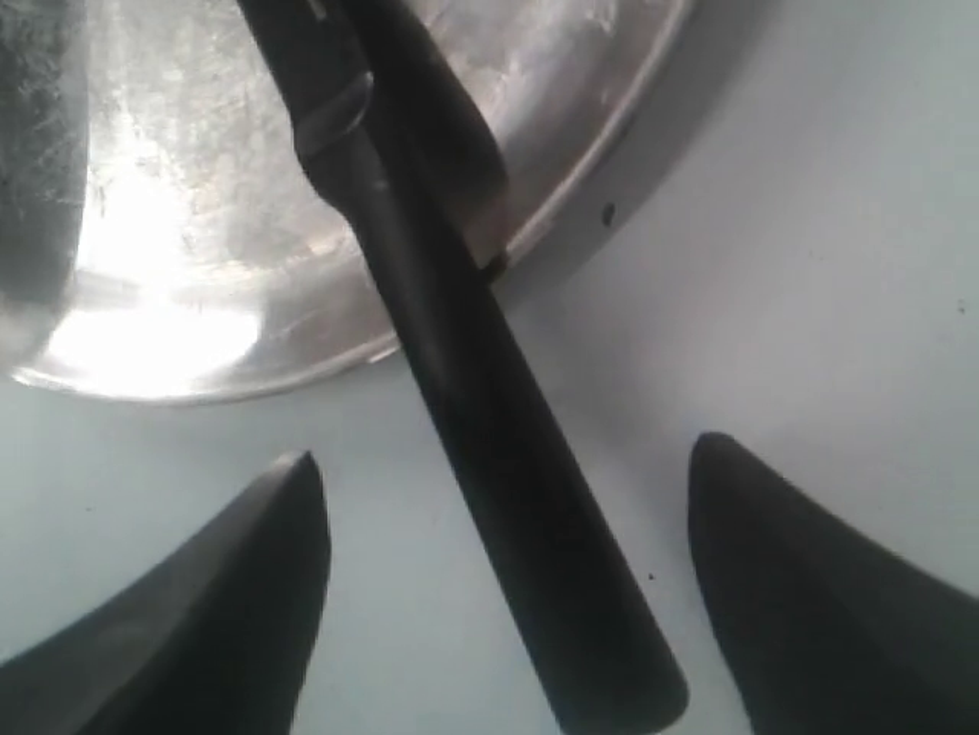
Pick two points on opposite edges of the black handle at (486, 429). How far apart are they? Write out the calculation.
Actual span ≈ 1.6 cm
Edges: (446, 450), (545, 401)
Apparent span = √((545 − 446)² + (450 − 401)²) = 110 px
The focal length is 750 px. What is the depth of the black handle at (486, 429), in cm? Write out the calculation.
Distance = focal length × actual span ÷ apparent span = 750 × 1.6 ÷ 110 = 10.9 cm
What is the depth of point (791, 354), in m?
0.139
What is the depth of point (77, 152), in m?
0.170
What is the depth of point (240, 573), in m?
0.084
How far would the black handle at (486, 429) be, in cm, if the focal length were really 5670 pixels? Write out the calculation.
Distance = focal length × actual span ÷ apparent span = 5670 × 1.6 ÷ 110 = 82.5 cm
